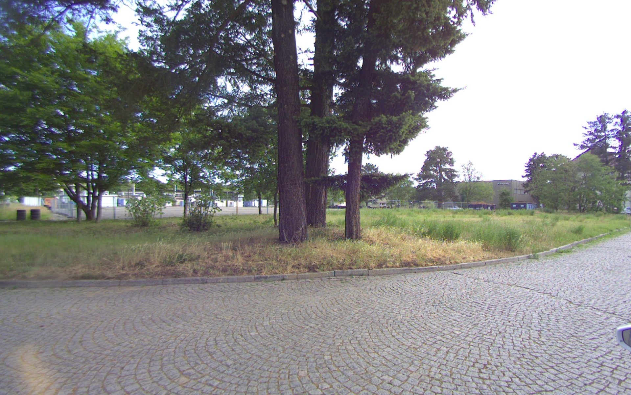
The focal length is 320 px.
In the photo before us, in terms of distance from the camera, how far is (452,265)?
27.9ft

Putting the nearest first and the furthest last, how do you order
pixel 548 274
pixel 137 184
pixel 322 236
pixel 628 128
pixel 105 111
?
pixel 548 274 → pixel 105 111 → pixel 322 236 → pixel 137 184 → pixel 628 128

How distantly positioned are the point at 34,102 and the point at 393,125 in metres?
19.0

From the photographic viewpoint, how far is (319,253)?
8005 millimetres

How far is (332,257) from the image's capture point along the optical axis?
794cm

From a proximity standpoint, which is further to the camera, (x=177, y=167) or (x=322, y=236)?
(x=177, y=167)

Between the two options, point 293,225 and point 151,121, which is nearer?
point 293,225

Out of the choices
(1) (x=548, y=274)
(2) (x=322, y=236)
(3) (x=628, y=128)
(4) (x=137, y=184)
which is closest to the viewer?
(1) (x=548, y=274)

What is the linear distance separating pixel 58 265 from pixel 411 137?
964cm

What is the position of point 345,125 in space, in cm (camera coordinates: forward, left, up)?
(800, -69, 176)

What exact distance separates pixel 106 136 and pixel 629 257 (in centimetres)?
2281

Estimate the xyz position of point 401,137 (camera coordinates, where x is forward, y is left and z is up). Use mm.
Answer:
(7991, -2064, 1470)

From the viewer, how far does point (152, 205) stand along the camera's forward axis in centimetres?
1685

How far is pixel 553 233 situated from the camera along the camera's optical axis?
1455cm

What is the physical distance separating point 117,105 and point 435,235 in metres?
11.3

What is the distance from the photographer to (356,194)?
9.81 meters

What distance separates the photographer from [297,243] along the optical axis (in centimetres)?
873

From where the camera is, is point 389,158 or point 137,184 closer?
point 389,158

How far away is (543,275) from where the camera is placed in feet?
23.5

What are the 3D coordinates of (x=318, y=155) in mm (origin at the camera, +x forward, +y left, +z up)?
(11985, -22, 1592)

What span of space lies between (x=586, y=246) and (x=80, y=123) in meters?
24.4

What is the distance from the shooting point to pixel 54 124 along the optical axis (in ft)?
55.6

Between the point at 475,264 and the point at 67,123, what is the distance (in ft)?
67.5
